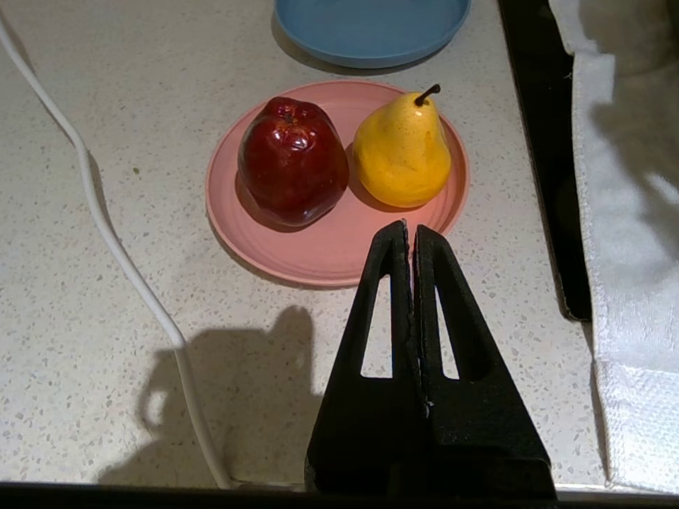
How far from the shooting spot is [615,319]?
11.03 inches

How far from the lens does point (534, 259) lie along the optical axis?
0.315m

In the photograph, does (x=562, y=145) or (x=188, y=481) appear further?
(x=562, y=145)

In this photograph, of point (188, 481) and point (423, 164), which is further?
point (423, 164)

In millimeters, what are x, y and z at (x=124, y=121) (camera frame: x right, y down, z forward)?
(-191, -119, 420)

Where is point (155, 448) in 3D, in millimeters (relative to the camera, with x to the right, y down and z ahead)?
(-109, 115, 276)

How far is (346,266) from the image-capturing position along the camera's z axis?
326 mm

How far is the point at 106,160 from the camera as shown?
398 mm

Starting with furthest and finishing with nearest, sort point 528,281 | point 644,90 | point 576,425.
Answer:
point 644,90 → point 528,281 → point 576,425

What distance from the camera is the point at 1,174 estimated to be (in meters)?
0.401

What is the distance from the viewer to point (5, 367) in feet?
1.021

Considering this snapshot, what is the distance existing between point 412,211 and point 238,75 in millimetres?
225

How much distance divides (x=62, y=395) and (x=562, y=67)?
465 mm

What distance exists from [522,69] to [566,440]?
12.39 inches

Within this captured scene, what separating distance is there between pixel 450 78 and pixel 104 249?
12.76 inches

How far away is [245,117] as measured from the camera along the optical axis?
14.67 inches

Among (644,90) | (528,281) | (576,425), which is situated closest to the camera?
(576,425)

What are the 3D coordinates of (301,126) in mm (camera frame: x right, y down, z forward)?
(-23, -80, 287)

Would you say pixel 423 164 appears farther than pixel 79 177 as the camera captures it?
No

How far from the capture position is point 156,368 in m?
0.301

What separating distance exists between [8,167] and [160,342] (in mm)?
230

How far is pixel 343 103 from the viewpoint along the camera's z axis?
1.311 feet

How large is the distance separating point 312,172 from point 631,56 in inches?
12.62
